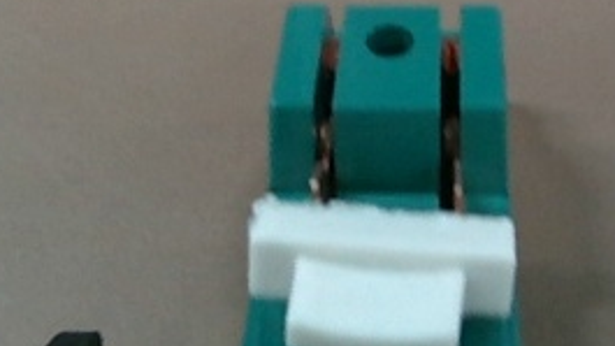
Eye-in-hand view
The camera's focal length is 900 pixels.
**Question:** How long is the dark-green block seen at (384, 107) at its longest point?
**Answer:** 3.6 cm.

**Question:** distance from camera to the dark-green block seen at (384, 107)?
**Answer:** 15.2 cm.

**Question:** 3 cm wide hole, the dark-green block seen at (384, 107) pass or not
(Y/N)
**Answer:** Y.

